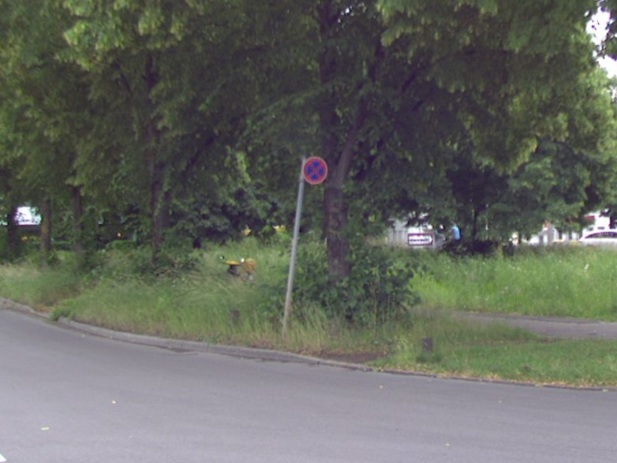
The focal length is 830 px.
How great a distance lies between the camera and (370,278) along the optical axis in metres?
14.6

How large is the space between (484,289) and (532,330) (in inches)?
278

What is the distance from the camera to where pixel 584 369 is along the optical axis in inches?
404

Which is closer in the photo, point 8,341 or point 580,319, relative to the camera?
point 580,319

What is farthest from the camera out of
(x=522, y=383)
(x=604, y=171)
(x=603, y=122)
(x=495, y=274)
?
(x=604, y=171)

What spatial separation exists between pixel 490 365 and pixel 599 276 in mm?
10414

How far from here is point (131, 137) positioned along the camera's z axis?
2110 cm

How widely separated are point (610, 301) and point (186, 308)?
8.91 metres

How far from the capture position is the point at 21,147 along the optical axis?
2527 cm

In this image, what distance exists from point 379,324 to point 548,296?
6913 mm

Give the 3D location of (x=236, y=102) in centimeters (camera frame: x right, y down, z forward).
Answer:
(-148, -265, 1766)

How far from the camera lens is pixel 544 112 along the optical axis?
16.5 meters

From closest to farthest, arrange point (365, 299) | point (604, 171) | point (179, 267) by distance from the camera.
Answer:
1. point (365, 299)
2. point (179, 267)
3. point (604, 171)

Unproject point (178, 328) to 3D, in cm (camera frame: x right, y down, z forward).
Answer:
(-235, 172, 1532)

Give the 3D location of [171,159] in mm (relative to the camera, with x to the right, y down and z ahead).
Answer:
(-3268, -1693, 20338)

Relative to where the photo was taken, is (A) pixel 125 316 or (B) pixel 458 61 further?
(A) pixel 125 316

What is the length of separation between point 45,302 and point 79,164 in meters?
5.39

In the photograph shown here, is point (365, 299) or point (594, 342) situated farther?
point (365, 299)

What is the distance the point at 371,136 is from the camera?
14052 mm

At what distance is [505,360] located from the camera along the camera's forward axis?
11.3 meters

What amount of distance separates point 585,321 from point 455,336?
156 inches

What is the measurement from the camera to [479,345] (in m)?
13.5

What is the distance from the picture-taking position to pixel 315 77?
14.0 meters
